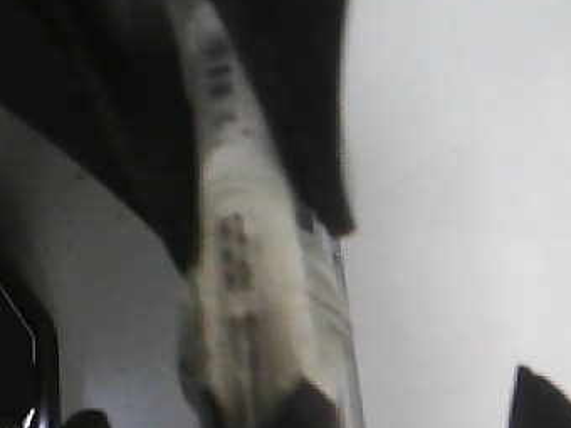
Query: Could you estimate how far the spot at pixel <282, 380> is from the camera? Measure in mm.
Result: 113 millimetres
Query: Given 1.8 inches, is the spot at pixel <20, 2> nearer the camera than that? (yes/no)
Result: No
